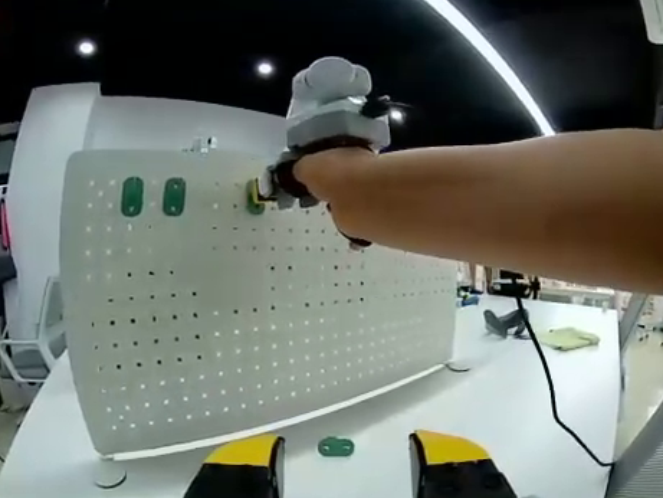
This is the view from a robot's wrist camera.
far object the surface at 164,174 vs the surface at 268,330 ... The surface at 268,330.
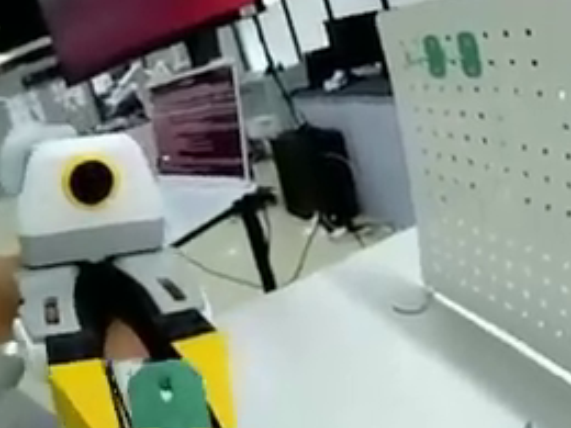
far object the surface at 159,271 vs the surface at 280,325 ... The surface at 280,325.
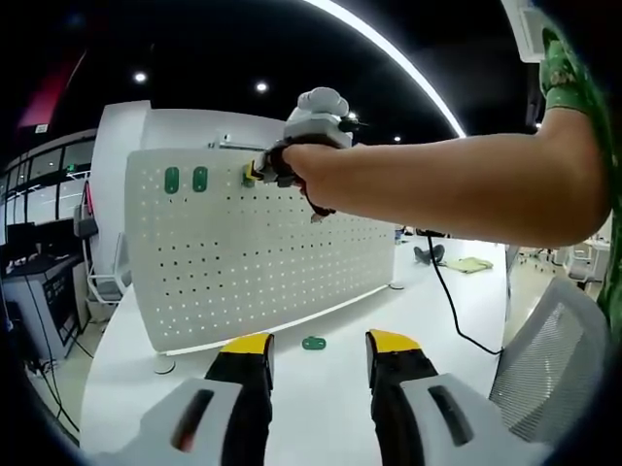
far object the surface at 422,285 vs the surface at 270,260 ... The surface at 422,285.
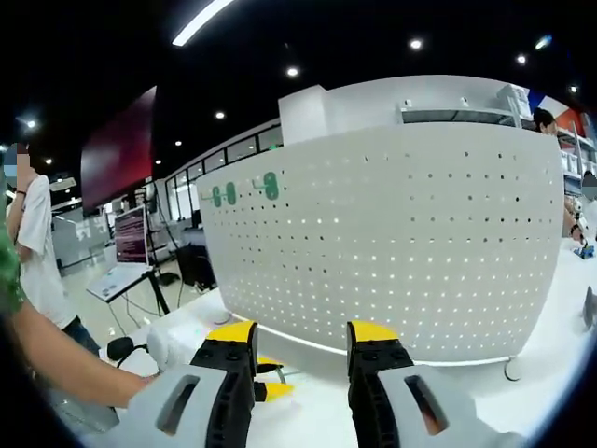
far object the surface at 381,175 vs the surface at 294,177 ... The surface at 294,177.
